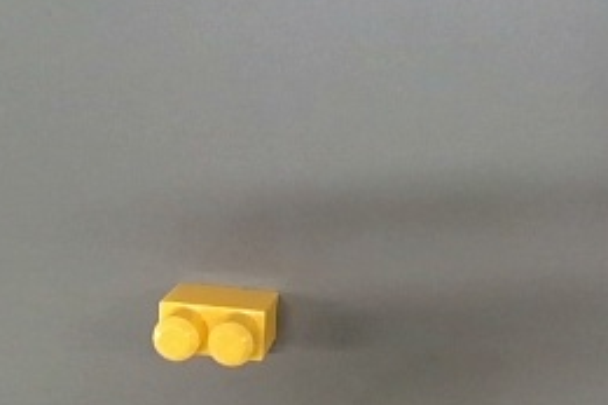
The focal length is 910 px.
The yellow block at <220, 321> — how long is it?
Roughly 6.5 cm.
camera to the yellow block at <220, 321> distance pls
51.6 cm.
